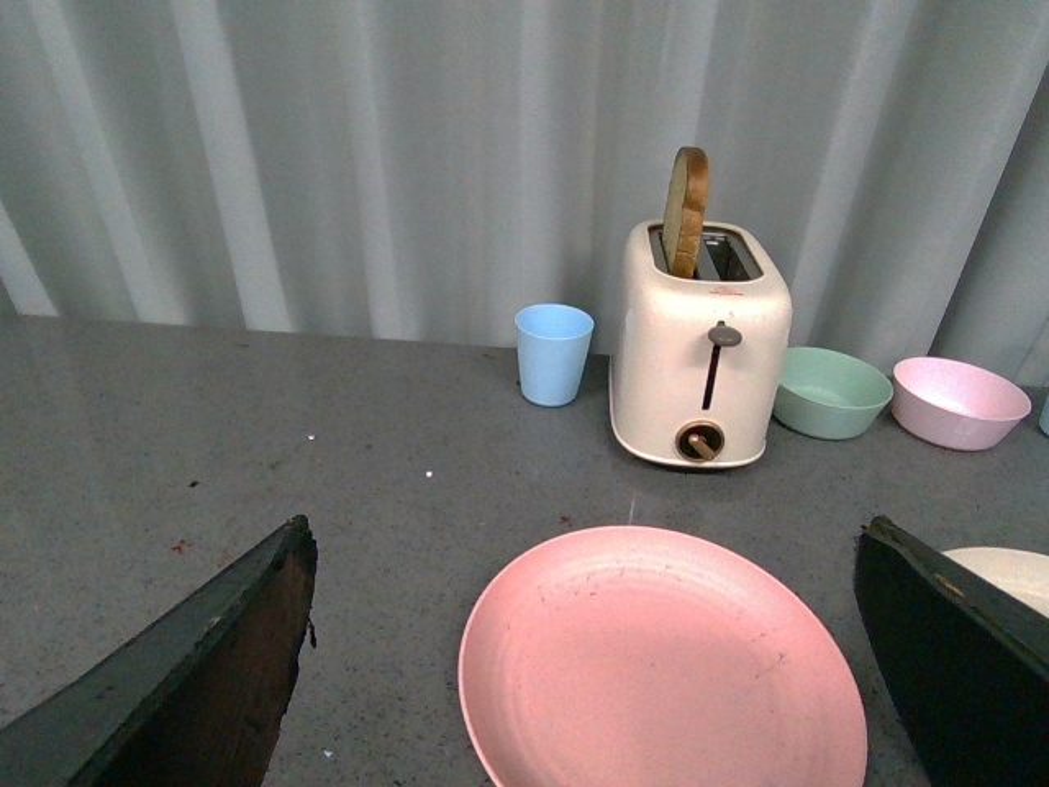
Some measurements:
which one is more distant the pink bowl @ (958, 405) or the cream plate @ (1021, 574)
The pink bowl.
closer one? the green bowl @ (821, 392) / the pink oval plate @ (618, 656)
The pink oval plate.
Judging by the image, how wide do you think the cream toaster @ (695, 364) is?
13.1 centimetres.
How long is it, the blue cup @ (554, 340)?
10.6 centimetres.
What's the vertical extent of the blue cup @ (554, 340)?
8.4 centimetres.
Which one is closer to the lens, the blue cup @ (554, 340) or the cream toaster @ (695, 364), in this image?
The cream toaster.
